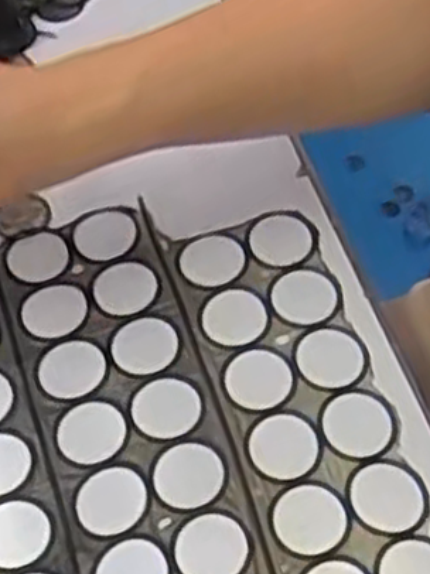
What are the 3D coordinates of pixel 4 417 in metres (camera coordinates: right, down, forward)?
(-0.090, 0.056, 0.432)

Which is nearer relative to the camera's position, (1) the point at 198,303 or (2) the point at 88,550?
(2) the point at 88,550

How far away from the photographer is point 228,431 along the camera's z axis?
0.422 meters

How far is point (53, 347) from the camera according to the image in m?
0.451

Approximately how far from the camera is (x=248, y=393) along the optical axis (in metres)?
0.432

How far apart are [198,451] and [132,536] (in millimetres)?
45

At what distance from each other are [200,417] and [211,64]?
14.4 cm

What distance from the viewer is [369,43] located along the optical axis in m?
0.420

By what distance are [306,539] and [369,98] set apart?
0.187 m

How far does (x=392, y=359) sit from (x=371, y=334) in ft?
0.049

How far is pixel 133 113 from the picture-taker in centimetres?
40.8

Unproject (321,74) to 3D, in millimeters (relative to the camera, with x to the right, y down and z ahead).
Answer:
(44, -87, 424)

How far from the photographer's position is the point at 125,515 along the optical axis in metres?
0.404

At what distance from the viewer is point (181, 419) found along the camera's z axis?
1.399 ft

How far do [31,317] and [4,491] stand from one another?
8.4 cm

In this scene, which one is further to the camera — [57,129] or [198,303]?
[198,303]

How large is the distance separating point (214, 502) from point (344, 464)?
0.182 feet

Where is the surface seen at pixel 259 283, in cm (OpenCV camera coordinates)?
(2.0, -0.1, 46.0)

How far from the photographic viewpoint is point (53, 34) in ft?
1.843

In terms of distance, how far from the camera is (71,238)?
485 millimetres
